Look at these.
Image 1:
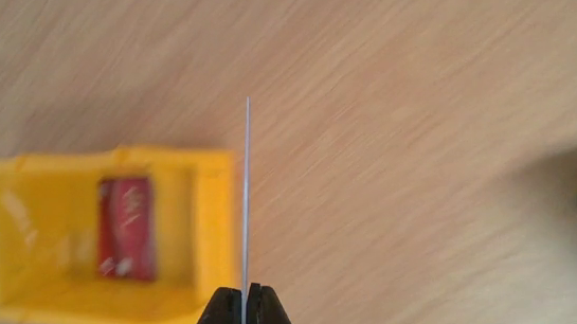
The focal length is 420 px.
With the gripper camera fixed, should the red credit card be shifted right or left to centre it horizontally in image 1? right
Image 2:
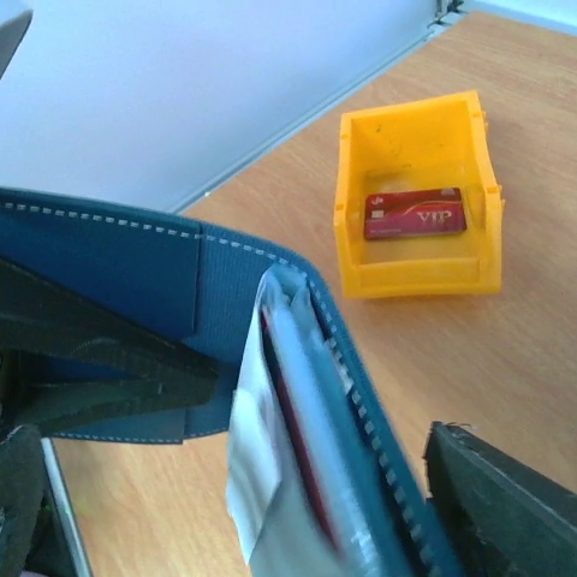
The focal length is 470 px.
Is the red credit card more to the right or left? right
